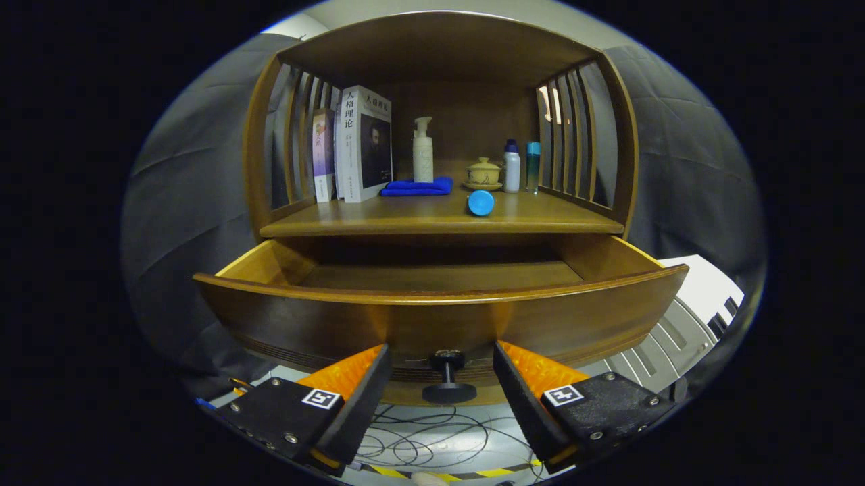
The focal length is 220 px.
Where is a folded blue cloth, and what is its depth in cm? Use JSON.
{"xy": [417, 187], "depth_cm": 40.5}
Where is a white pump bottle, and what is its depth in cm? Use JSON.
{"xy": [423, 152], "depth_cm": 42.2}
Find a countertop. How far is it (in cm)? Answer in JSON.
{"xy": [378, 219], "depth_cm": 25.4}
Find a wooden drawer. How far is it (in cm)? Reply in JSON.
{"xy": [439, 297], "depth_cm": 11.9}
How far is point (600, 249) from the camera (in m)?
0.259
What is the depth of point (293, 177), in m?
0.315
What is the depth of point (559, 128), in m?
0.364
